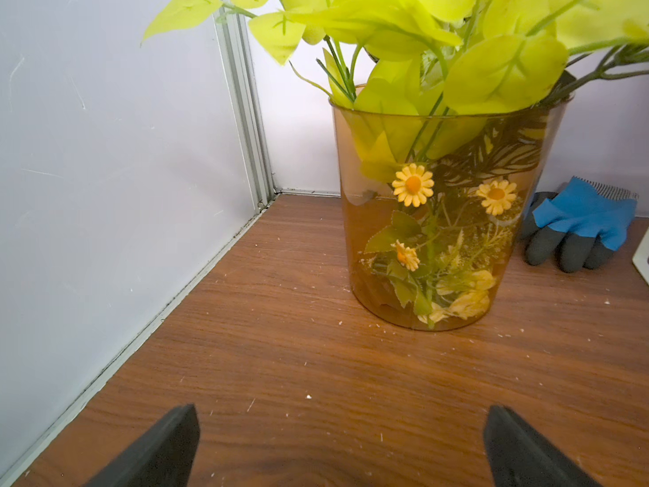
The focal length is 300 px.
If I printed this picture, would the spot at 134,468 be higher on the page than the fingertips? no
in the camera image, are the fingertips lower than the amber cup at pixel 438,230 yes
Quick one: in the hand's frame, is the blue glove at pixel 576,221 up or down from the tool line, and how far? down by 4.6 cm
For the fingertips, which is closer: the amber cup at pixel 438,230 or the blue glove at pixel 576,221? the amber cup
